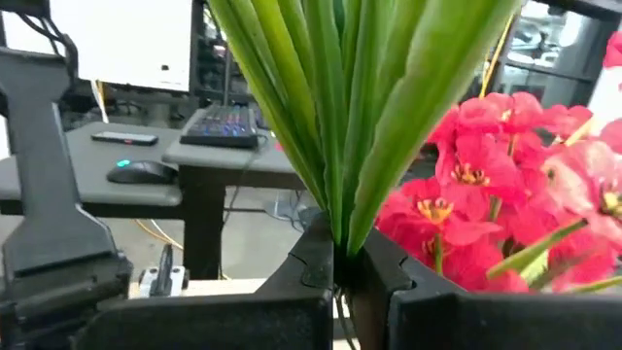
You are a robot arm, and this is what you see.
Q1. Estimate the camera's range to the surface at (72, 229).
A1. Estimated at 0.269 metres.

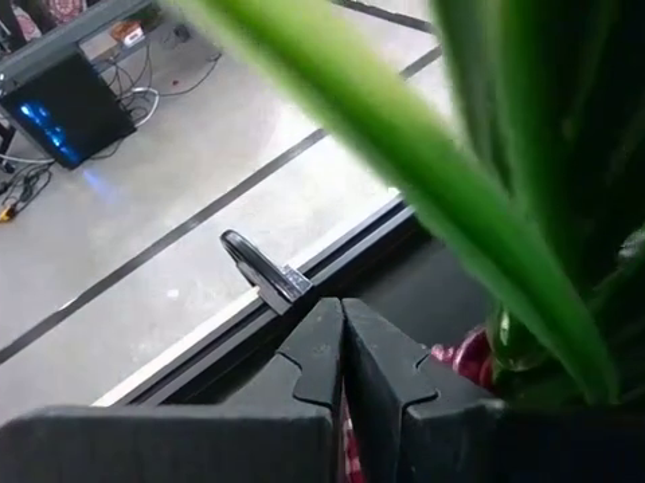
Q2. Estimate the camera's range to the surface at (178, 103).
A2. Estimated at 2.532 metres.

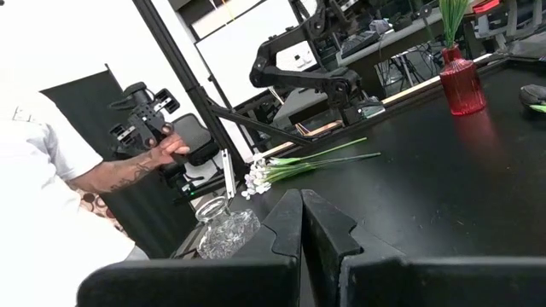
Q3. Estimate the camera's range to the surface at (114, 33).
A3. Estimated at 2.747 metres.

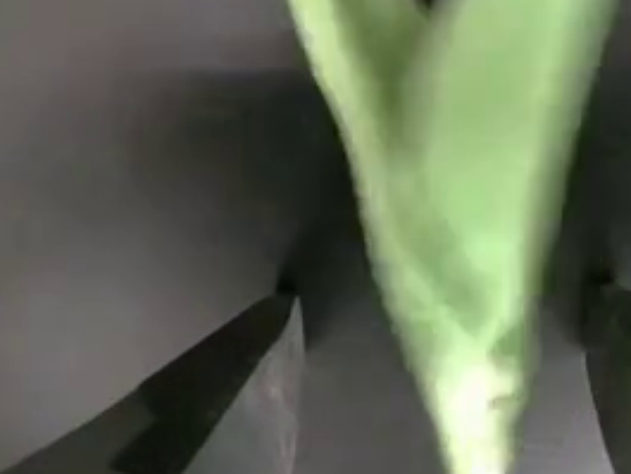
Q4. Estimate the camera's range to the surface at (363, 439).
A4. Estimated at 0.113 metres.

